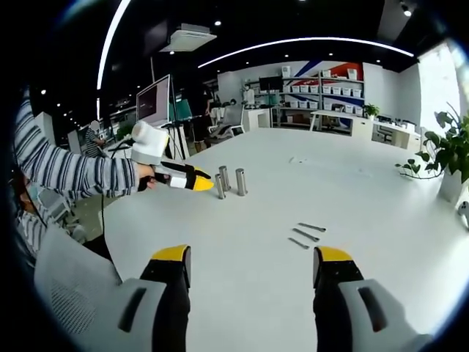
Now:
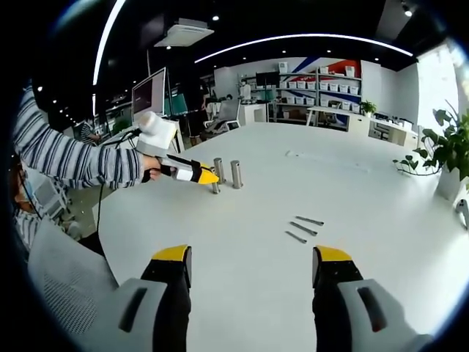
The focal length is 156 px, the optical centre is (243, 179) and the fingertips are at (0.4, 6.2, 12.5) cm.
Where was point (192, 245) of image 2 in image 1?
[192, 246]
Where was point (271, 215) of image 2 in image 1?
[274, 221]
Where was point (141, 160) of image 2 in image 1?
[136, 168]
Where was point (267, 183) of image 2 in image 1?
[271, 190]
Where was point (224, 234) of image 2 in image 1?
[228, 239]
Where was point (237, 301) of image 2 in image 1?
[238, 303]
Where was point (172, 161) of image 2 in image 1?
[166, 169]
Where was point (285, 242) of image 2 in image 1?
[287, 248]
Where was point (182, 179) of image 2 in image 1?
[176, 186]
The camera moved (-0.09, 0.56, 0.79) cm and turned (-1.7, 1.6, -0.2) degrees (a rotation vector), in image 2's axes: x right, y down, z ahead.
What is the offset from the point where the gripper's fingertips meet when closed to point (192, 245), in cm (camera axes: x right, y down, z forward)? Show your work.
Match in image 1: (192, 246)
Lens distortion: small
With the camera's turn undone = (192, 246) rotated by (1.7, -1.6, 0.2) degrees = (188, 241)
Shift in x = 188 − 192 = -4 px, too small to triangulate
Depth by eye ≈ 23.1 cm
Right of the camera ≈ -8.5 cm
Down from the camera ≈ 10.9 cm
Offset = (right, down, depth) − fingertips = (-8.5, 10.9, 23.1) − (0.4, 6.2, 12.5) = (-8.9, 4.7, 10.6) cm
Is that point where the fingertips would close? no
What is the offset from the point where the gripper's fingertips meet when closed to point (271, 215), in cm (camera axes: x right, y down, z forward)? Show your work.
Match in image 1: (274, 221)
Lens distortion: small
With the camera's turn undone = (274, 221) rotated by (1.7, -1.6, 0.2) degrees = (269, 216)
Shift in x = 269 − 271 = -2 px, too small to triangulate
Depth by eye ≈ 28.1 cm
Right of the camera = (x − centre x) × depth / focal length = (271 − 243) × 28.1 / 156 = 5.0 cm
Down from the camera = (y − centre y) × depth / focal length = (215 − 179) × 28.1 / 156 = 6.5 cm
Offset = (right, down, depth) − fingertips = (5.0, 6.5, 28.1) − (0.4, 6.2, 12.5) = (4.6, 0.3, 15.6) cm
Is that point where the fingertips would close? no
